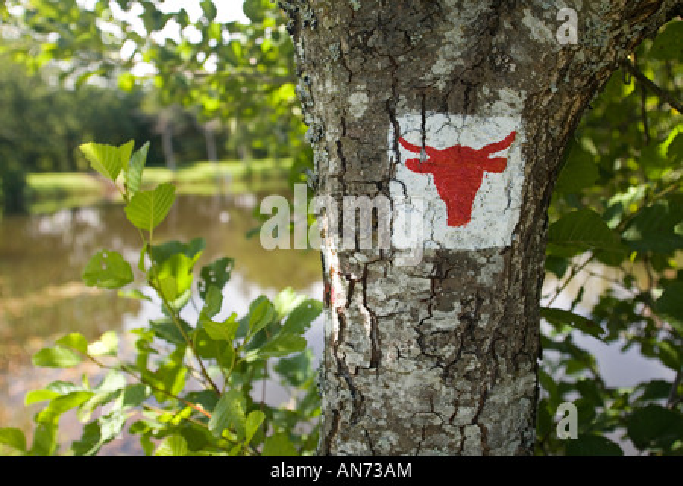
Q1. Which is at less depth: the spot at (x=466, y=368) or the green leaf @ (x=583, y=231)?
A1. the spot at (x=466, y=368)

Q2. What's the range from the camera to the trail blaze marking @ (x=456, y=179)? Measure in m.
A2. 0.592 metres

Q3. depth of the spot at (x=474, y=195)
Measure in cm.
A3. 59.5 centimetres

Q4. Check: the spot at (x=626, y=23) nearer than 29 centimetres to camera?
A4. nope

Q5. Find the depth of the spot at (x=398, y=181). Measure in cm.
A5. 59.7 centimetres

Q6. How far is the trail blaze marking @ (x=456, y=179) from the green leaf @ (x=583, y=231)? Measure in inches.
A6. 8.5 inches

